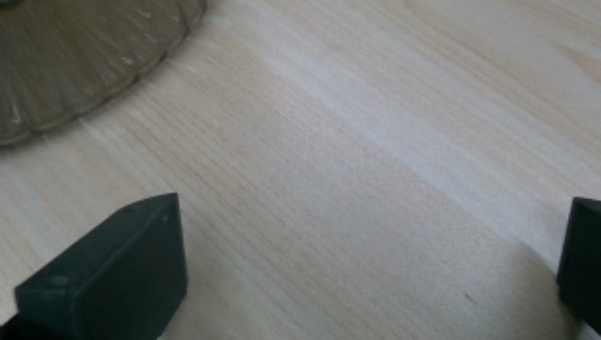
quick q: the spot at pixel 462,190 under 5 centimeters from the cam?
No
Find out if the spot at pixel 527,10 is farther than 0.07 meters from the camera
Yes
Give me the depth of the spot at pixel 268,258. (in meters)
0.103 meters
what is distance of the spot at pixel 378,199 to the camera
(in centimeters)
10.8 centimeters
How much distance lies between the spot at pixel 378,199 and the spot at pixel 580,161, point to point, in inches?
2.3 inches
